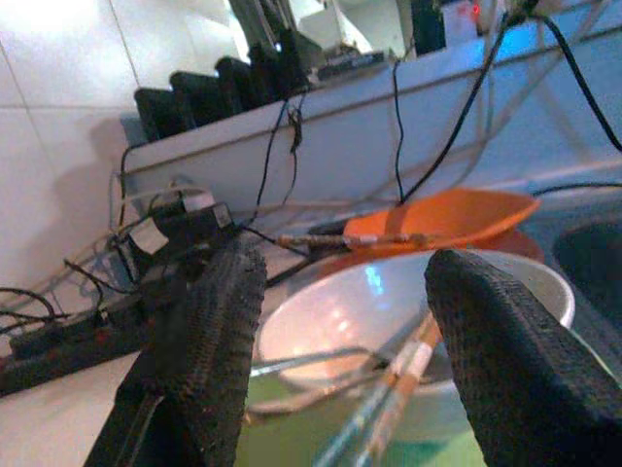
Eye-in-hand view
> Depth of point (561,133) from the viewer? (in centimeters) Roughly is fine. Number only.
51
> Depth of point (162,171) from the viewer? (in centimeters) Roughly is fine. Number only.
73
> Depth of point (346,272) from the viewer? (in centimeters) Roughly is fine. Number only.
29
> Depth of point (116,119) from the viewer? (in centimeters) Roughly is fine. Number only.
77
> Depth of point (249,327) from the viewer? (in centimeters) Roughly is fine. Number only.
9
